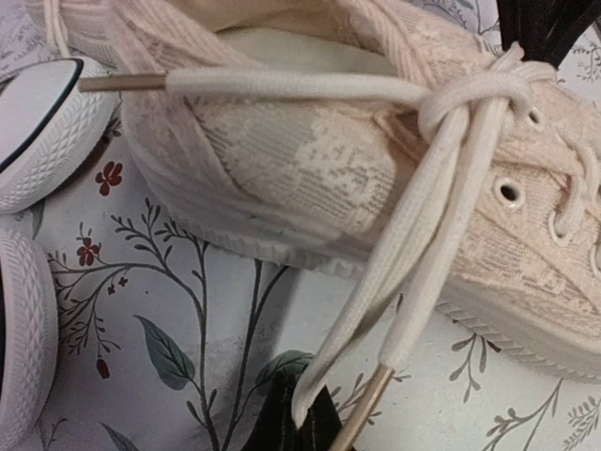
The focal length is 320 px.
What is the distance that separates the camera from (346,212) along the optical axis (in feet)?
0.19

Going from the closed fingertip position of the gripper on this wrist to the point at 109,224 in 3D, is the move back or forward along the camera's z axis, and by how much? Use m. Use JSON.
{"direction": "forward", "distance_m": 0.028}

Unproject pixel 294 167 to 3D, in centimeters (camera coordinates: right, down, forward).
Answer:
(-0.1, -0.9, 5.6)

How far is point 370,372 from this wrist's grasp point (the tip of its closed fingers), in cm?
2.4

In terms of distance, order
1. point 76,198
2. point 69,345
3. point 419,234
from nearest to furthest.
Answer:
point 419,234
point 69,345
point 76,198

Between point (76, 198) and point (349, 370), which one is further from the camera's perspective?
point (76, 198)

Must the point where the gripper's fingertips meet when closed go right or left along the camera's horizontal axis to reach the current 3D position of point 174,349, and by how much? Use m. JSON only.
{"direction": "left", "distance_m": 0.044}

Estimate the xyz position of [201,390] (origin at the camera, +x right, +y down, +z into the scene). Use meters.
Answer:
(-0.033, 0.059, 0.097)

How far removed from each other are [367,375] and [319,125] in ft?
0.27

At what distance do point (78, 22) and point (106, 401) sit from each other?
203 millimetres

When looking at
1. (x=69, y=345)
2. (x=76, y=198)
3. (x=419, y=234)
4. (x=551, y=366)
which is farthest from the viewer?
(x=76, y=198)

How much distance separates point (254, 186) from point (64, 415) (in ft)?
0.43

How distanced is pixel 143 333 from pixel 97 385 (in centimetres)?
3.2

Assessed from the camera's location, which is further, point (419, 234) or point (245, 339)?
point (245, 339)

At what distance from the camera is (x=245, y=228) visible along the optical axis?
86mm

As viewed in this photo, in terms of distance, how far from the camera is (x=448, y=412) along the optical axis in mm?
88

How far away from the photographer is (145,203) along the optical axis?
0.406 feet

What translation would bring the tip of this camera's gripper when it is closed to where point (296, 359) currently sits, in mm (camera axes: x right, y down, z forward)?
(-1, -6, 6)

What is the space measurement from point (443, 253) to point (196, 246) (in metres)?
0.09

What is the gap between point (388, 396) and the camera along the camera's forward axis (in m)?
0.09

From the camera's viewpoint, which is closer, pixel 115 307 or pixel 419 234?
pixel 419 234

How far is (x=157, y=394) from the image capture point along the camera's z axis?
0.10m

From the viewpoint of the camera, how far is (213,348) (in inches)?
4.02

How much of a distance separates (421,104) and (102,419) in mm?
145

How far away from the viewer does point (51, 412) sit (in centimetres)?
9.3

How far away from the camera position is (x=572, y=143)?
0.06 meters

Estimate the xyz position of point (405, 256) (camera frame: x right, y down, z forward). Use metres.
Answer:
(0.019, 0.006, 0.053)
